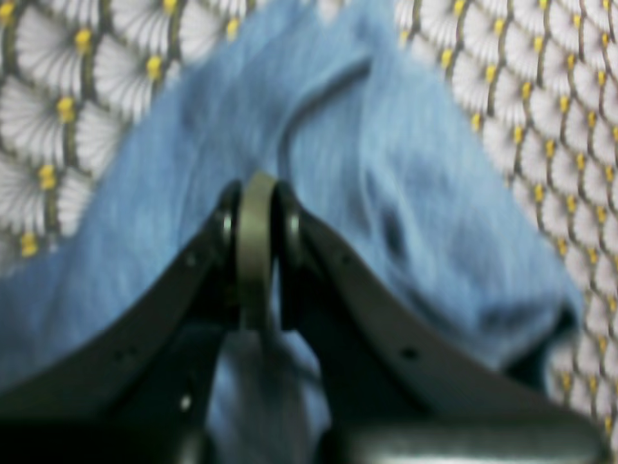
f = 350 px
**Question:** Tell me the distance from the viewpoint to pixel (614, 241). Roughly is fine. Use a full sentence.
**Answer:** In this image, the depth of pixel (614, 241) is roughly 247mm.

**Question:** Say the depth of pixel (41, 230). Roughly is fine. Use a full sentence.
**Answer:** Pixel (41, 230) lies at roughly 130mm from the camera.

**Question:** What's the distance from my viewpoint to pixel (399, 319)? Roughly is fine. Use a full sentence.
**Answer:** The depth at pixel (399, 319) is 68mm.

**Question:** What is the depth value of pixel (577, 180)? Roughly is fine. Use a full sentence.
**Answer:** Pixel (577, 180) is at a depth of 230mm.

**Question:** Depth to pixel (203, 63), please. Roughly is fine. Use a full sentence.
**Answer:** From the look of it, pixel (203, 63) is 142mm from the camera.

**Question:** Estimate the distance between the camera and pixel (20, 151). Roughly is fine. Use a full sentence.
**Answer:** The depth of pixel (20, 151) is 126mm.

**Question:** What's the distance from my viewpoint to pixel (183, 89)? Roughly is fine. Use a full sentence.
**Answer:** The picture puts pixel (183, 89) at a depth of 140mm.

